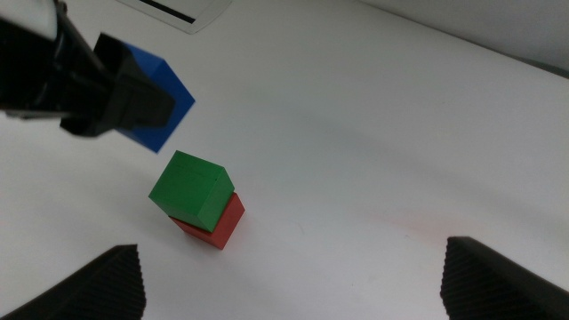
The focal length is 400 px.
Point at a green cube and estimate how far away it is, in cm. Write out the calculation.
Location: (192, 191)
Edges: (162, 174), (225, 206)
Apparent size = sqrt((225 - 162)^2 + (206 - 174)^2) = 71 px
Physical size: about 6.3 cm
Distance = focal length * physical size / apparent size = 400 * 6.3 / 71 = 35.5 cm
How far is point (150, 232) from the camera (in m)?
0.43
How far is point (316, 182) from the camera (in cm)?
44.0
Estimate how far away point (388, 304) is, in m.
0.38
